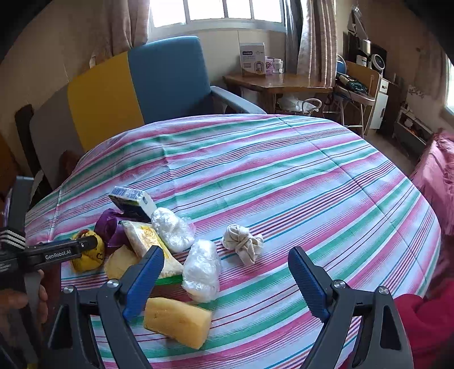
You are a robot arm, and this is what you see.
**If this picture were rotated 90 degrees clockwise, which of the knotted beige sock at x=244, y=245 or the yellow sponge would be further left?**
the yellow sponge

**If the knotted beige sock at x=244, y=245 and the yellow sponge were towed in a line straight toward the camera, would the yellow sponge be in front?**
yes

